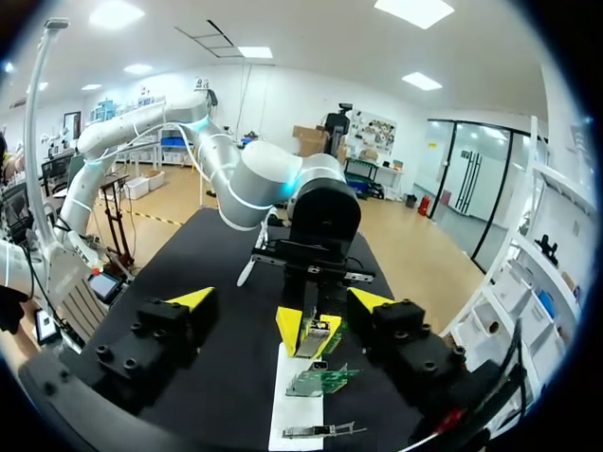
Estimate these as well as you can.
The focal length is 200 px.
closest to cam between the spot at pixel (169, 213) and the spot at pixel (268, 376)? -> spot at pixel (268, 376)
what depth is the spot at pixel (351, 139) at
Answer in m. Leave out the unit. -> 3.99
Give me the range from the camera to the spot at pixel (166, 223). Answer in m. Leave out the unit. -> 1.86
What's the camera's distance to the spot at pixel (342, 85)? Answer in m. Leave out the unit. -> 3.41
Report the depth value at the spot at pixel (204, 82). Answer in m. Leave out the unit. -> 3.23
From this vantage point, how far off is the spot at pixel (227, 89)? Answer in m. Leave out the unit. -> 3.36
